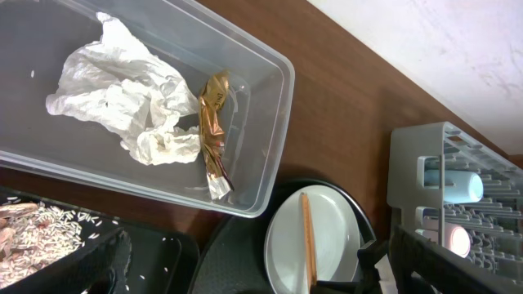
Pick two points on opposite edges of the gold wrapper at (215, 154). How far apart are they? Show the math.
Actual span: about 15.2 cm
Opposite edges: (212, 75), (218, 198)
Span in pixels = sqrt((218 - 212)^2 + (198 - 75)^2) = 123 px
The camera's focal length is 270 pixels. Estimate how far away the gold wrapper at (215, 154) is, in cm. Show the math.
Distance from the camera = focal length * actual span / span in pixels = 270 * 15.2 / 123 = 33.4 cm
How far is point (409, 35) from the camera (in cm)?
52.3
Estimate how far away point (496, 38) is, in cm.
48.6
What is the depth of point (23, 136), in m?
0.255
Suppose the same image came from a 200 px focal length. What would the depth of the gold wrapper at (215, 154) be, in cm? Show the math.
Distance from the camera = focal length * actual span / span in pixels = 200 * 15.2 / 123 = 24.7 cm
